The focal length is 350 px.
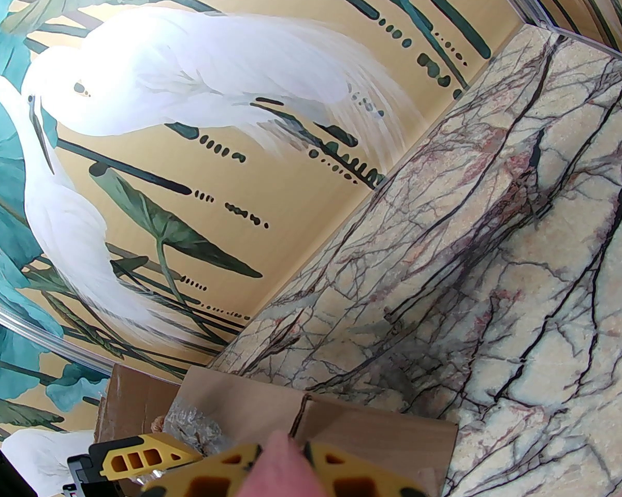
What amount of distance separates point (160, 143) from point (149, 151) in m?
0.02

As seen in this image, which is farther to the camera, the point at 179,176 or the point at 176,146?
the point at 179,176

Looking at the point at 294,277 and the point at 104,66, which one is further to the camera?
the point at 294,277

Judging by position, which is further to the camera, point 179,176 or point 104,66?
point 179,176

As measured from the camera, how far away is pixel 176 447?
6.88 inches

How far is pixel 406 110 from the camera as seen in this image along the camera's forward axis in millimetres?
462

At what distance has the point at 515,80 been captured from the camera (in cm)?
33.3

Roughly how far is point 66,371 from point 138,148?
0.67m

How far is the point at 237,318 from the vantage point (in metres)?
0.71

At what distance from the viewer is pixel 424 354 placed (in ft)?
1.03

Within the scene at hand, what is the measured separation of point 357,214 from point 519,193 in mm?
271

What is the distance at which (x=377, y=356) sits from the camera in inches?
14.40

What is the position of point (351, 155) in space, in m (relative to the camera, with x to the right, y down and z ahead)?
(0.062, -0.138, 0.506)

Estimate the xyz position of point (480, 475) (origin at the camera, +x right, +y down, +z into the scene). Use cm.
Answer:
(13.9, 17.6, 20.1)

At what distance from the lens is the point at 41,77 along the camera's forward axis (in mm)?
343

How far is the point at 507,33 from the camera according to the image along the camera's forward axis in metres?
0.38

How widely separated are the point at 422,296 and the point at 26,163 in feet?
2.09

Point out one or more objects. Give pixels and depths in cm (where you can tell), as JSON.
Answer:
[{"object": "pink handle", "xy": [279, 475], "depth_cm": 6.3}, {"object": "box", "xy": [349, 423]}]
